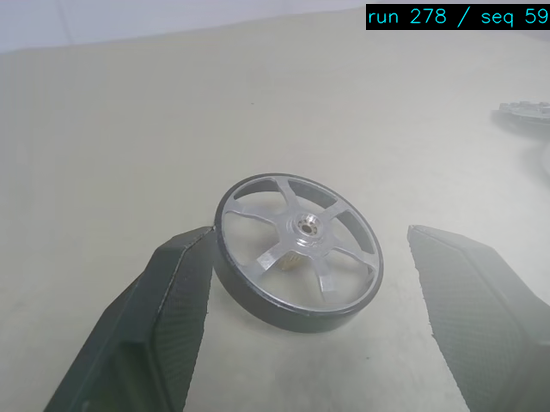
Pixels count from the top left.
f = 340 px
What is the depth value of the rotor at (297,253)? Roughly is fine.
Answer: Roughly 119 millimetres
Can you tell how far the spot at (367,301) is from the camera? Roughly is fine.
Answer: Roughly 115 millimetres
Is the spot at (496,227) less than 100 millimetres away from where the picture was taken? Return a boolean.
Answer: False
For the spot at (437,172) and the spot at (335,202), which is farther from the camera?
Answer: The spot at (437,172)
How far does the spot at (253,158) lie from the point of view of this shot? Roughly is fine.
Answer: Roughly 212 millimetres
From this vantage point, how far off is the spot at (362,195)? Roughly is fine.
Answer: Roughly 193 millimetres
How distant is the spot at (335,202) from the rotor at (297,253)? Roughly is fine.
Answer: Roughly 38 millimetres
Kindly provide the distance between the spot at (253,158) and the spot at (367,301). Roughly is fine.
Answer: Roughly 125 millimetres
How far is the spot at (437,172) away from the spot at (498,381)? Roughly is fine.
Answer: Roughly 180 millimetres
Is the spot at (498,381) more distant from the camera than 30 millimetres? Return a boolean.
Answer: True
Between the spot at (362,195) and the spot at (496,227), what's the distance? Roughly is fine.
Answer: Roughly 75 millimetres
